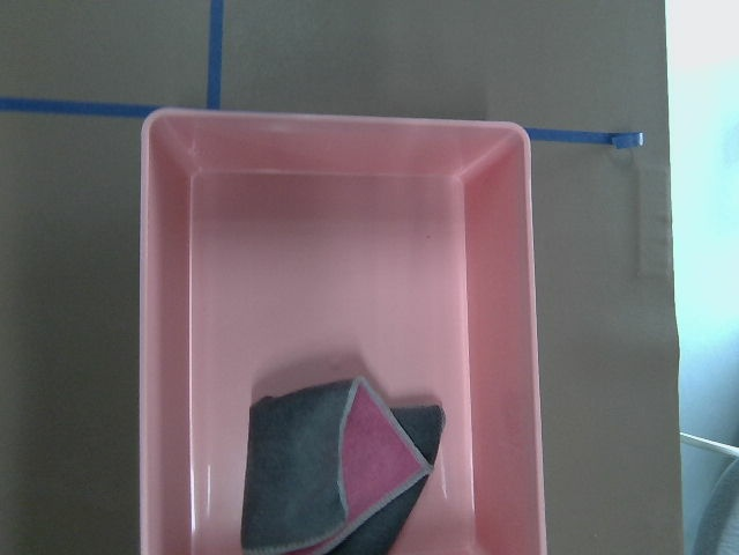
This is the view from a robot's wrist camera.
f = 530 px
the spot at [200, 59] distance from lens:
42 cm
line length the spot at [552, 463] to the spot at [129, 59]:
47 cm
3D distance between the pink tray seen at [504, 346] and the spot at [14, 200]:
38 cm
